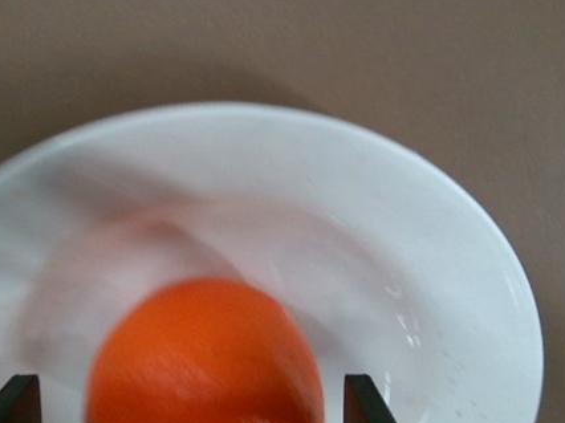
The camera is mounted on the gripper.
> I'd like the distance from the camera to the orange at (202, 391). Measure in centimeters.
14.1 cm
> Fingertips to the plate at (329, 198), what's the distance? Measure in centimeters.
7.4 cm
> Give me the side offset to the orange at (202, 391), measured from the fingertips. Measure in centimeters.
right by 0.4 cm
